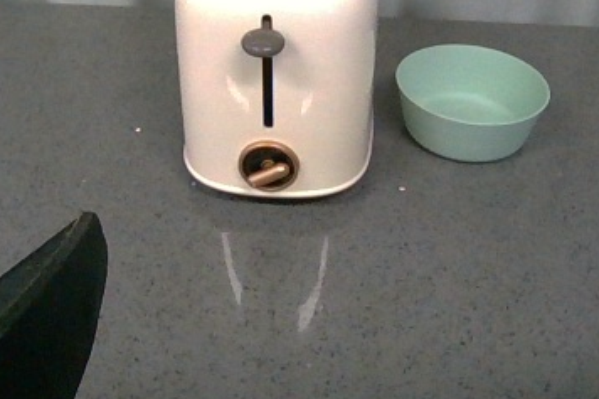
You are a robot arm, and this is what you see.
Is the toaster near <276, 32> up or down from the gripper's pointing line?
down

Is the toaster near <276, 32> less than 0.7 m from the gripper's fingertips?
yes

